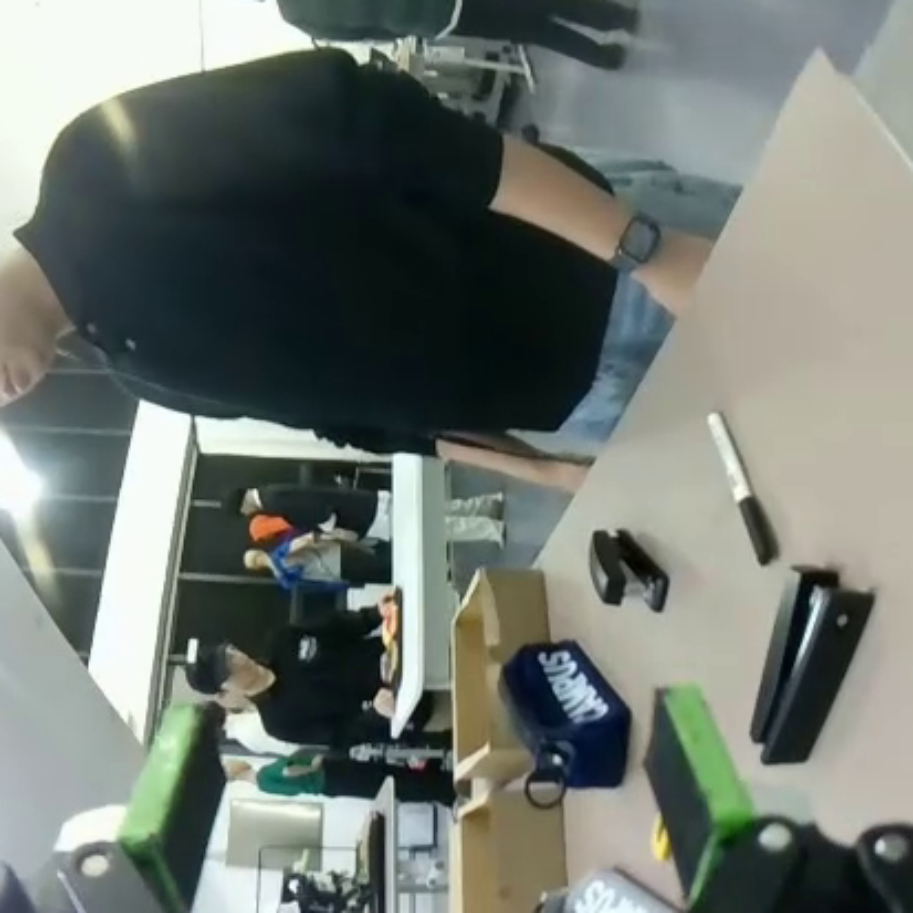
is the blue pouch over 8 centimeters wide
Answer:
Yes.
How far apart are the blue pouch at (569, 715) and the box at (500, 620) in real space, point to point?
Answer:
About 22.4 centimeters.
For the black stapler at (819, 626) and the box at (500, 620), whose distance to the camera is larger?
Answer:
The box.
